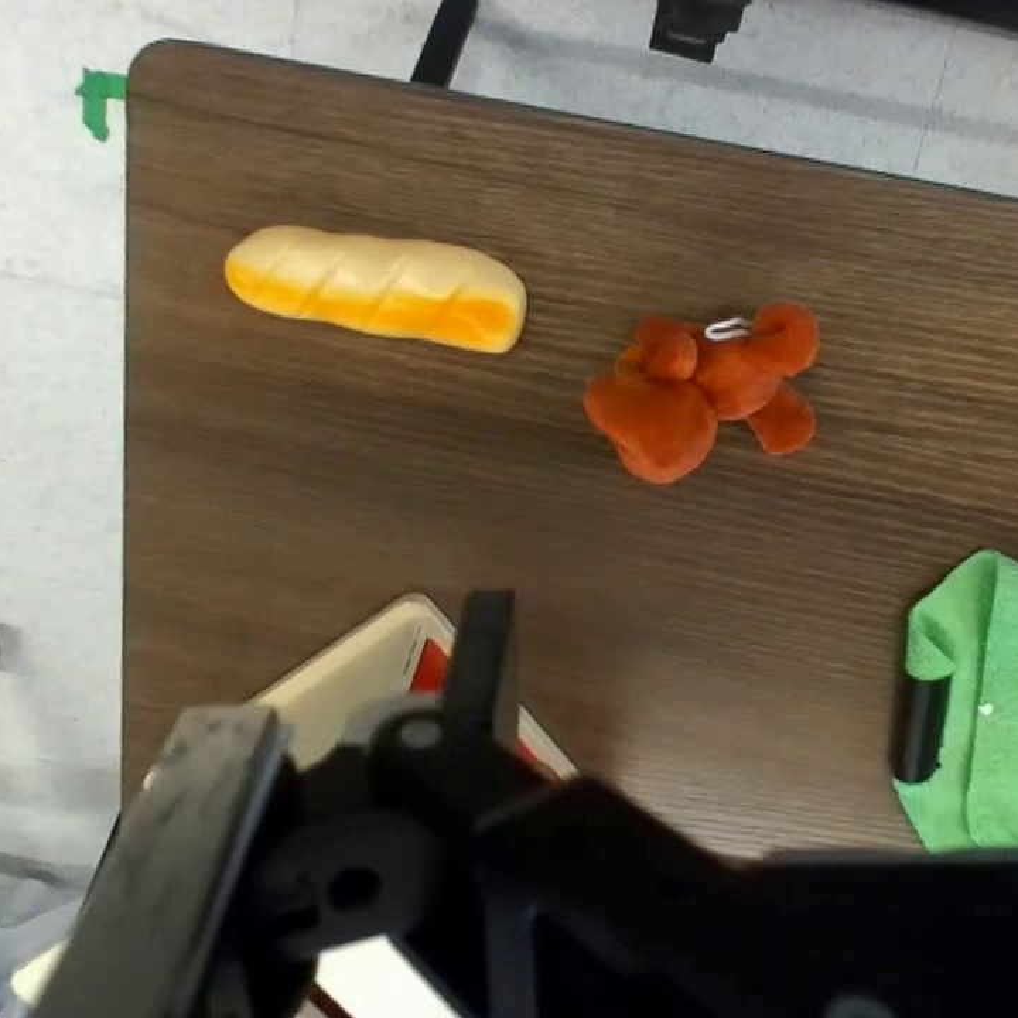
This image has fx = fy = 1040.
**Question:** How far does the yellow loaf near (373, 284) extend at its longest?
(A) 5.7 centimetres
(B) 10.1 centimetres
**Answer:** (B) 10.1 centimetres

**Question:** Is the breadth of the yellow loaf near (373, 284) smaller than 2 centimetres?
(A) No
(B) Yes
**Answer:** (A) No

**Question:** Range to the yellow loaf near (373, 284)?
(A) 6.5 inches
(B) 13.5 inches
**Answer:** (B) 13.5 inches

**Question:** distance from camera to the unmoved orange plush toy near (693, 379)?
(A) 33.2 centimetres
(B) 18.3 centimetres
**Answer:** (A) 33.2 centimetres

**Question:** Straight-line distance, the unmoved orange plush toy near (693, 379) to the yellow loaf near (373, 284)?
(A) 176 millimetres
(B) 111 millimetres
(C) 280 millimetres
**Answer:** (B) 111 millimetres

